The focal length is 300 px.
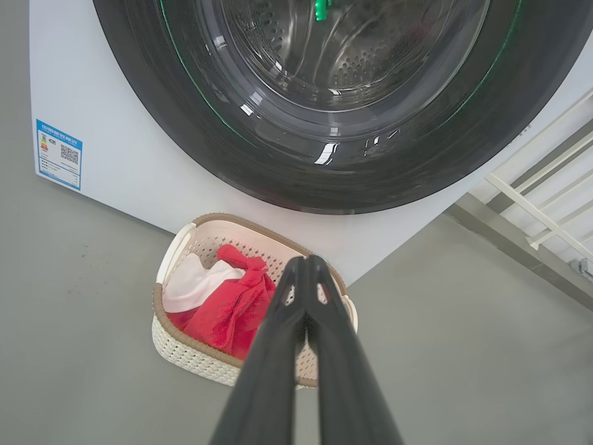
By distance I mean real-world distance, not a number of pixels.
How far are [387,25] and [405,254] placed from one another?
32.39 inches

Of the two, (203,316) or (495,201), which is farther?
(495,201)

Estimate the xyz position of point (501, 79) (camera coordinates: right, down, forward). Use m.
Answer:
(0.235, -0.164, 0.340)

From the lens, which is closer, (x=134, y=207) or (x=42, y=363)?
(x=42, y=363)

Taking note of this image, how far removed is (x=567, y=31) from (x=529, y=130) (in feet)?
0.387

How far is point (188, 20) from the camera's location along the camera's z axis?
35.1 cm

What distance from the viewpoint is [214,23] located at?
0.363 meters

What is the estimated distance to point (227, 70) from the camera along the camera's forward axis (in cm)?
39.4

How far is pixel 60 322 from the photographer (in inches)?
15.83

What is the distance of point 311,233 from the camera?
544mm

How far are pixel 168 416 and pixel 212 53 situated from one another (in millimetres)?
484

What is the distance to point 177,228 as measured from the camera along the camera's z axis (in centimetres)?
56.6

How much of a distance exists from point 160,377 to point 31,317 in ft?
0.607

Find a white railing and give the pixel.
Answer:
(559, 234)

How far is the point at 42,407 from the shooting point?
0.341m

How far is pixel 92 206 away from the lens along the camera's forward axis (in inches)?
20.62

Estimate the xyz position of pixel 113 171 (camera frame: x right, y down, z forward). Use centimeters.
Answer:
(-28.7, -8.0, 48.3)

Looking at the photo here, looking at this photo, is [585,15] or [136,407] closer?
[585,15]
